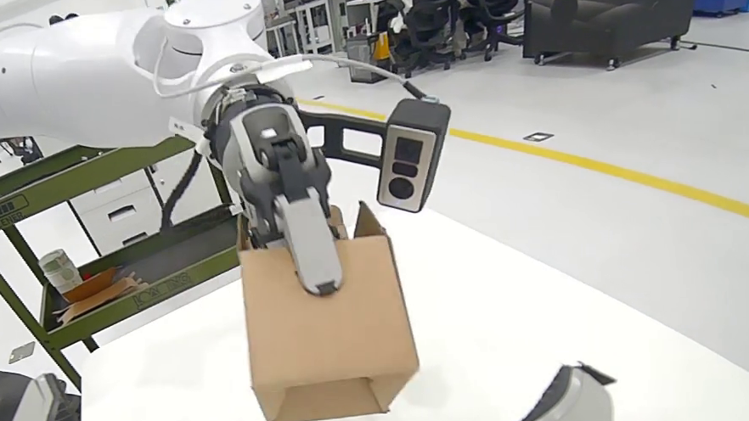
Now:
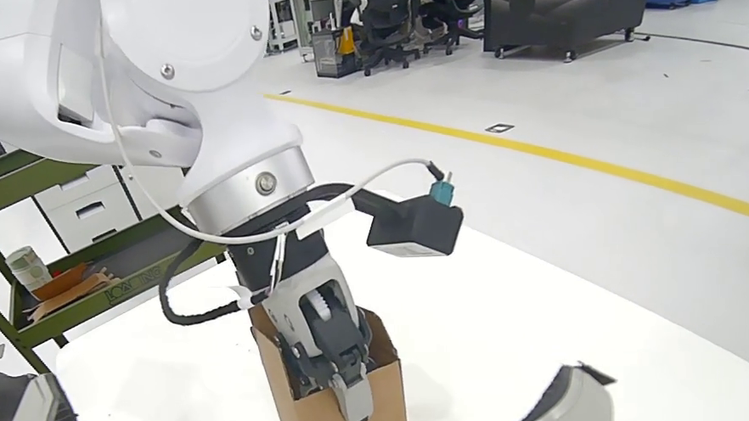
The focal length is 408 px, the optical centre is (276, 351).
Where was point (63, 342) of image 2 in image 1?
[93, 346]
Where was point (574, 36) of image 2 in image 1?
[617, 44]
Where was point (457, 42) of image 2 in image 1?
[495, 48]
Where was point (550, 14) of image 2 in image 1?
[593, 21]
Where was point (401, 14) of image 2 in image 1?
[443, 17]
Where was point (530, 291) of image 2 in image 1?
[573, 318]
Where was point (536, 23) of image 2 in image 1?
[578, 29]
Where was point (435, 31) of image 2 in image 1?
[474, 36]
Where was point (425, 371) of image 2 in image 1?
[458, 399]
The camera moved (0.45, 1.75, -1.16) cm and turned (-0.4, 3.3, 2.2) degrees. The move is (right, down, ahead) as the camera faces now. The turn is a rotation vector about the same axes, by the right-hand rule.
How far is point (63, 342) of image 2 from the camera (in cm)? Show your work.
Same point in image 1: (93, 346)
Lens distortion: small
Corrected for the turn = (93, 346) rotated by (0.4, -3.3, -2.2) degrees = (64, 351)
Shift in y = 351 - 342 = 9 px, too small to triangulate
Depth ≈ 130.0 cm
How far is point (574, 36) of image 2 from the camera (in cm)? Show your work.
Same point in image 1: (617, 44)
Lens distortion: too large to triangulate
Depth ≈ 303.4 cm
